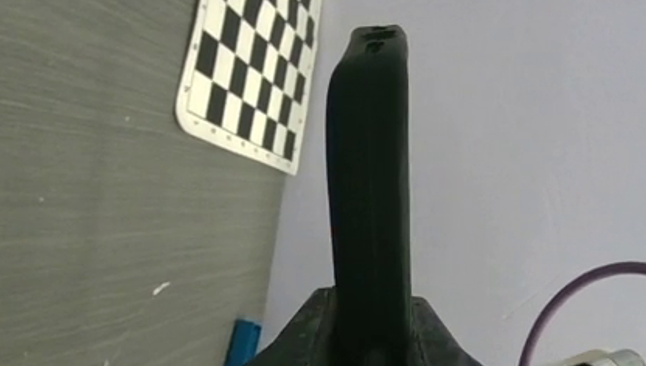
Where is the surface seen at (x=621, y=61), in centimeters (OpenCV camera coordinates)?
(37.2, -15.1, 81.0)

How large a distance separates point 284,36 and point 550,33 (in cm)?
33.4

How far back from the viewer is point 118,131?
1.681 feet

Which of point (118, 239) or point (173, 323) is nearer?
point (118, 239)

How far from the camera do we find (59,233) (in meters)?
0.464

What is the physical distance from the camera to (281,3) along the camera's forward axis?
77.2cm

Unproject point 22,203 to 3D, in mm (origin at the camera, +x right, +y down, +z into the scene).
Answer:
(-183, 13, 426)

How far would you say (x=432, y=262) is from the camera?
867 mm

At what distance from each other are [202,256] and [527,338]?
1.352 feet

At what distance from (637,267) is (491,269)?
0.179 metres

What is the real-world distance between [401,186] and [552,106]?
2.570 ft

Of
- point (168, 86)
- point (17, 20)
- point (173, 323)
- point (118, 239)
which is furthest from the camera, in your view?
point (173, 323)

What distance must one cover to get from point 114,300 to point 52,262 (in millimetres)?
87

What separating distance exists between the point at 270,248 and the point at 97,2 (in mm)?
460

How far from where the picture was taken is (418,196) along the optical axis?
0.875m

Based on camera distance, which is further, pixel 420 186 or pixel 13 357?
pixel 420 186

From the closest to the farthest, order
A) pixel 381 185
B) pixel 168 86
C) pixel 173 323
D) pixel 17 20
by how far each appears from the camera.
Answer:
pixel 381 185
pixel 17 20
pixel 168 86
pixel 173 323

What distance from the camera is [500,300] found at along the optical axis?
33.14 inches

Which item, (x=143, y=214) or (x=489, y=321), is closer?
(x=143, y=214)

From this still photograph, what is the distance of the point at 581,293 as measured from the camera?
813mm

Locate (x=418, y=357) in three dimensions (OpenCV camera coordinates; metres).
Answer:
(0.014, 0.026, 0.097)

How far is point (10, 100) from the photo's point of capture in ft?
1.332

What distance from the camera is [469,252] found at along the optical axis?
85.5 cm
